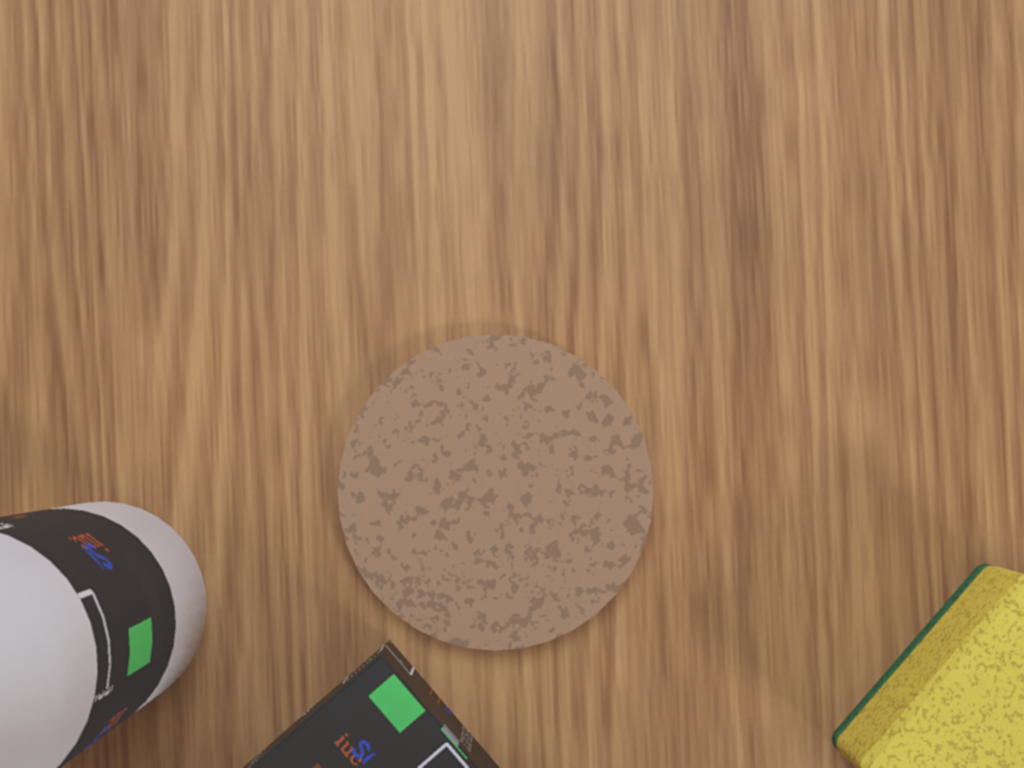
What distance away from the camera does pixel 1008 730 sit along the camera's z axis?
396 mm

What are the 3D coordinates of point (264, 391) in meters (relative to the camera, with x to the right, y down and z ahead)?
(-0.071, 0.002, 0.438)

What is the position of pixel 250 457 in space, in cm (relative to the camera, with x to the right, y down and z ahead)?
(-7.5, 2.1, 43.8)

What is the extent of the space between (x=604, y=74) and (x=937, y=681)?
0.192 metres

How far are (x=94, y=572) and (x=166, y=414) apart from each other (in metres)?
0.102

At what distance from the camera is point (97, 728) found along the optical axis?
338mm

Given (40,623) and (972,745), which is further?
(972,745)

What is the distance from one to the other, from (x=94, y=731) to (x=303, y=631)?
0.345 ft

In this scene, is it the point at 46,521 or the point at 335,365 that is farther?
the point at 335,365

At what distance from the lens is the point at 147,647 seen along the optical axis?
366mm

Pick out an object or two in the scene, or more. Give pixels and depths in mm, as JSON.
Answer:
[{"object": "coaster", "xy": [495, 492], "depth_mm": 433}]

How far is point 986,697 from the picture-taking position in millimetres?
397

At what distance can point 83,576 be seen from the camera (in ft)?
1.092

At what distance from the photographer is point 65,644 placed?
11.90 inches

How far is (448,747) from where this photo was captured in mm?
405

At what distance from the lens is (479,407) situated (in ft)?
1.424

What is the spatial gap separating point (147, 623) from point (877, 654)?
0.674 ft

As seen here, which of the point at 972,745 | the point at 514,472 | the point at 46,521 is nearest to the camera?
the point at 46,521
